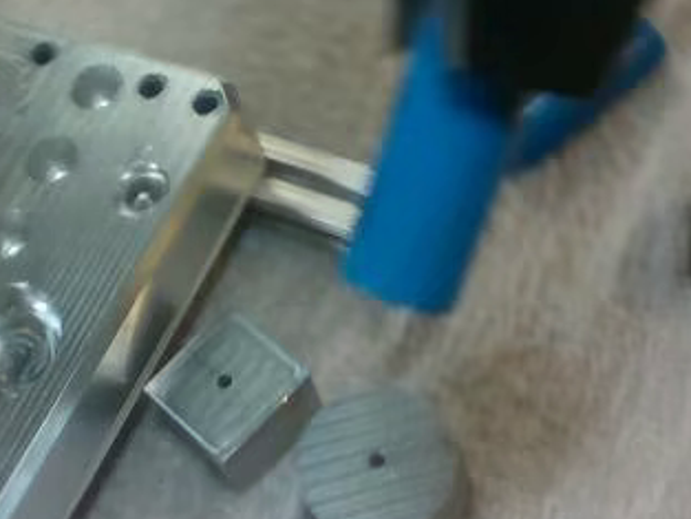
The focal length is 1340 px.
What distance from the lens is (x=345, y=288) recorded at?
46.4 centimetres

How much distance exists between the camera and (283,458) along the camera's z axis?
17.24 inches

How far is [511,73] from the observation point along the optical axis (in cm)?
16.8

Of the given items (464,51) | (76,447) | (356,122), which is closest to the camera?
(464,51)

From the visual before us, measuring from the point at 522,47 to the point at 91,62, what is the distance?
0.32 meters

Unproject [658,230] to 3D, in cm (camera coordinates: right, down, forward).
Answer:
(10.2, -0.9, 44.9)

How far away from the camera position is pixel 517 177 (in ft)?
1.54

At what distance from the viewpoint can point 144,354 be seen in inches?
17.03

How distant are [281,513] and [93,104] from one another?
151 millimetres

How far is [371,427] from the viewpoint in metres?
0.41

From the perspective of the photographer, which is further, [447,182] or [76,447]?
[76,447]

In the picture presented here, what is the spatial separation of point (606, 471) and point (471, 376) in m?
0.05

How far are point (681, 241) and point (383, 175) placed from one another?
27.6cm

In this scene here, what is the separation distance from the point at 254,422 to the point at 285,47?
0.17m

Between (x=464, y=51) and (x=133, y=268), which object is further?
(x=133, y=268)

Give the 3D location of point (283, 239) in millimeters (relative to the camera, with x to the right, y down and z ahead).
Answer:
(-22, -7, 478)

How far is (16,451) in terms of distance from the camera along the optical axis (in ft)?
1.30

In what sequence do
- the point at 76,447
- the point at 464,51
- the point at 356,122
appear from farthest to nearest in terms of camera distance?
the point at 356,122, the point at 76,447, the point at 464,51

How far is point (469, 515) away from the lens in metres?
0.42

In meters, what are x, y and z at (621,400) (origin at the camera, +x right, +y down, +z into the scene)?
(0.086, 0.044, 0.425)

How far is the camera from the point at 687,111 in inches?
18.39

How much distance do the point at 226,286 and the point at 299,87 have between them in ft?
0.28
